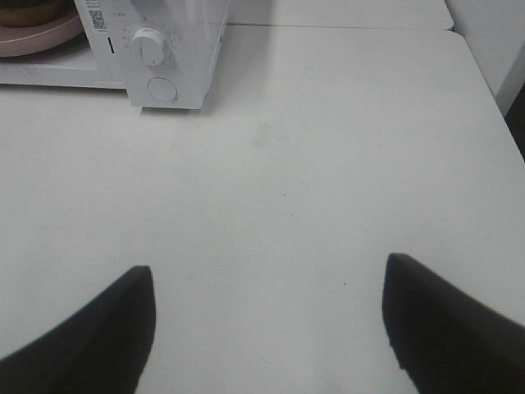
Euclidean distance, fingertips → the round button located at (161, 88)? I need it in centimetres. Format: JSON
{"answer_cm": 41.9}
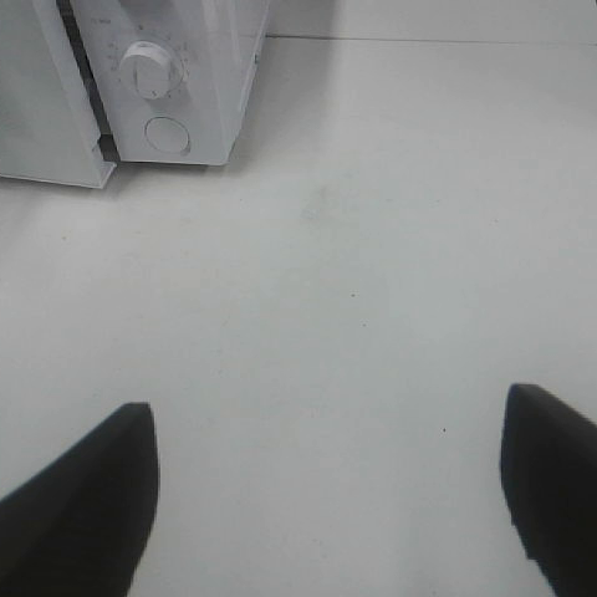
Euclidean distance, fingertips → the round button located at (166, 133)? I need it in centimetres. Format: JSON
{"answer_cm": 41.9}
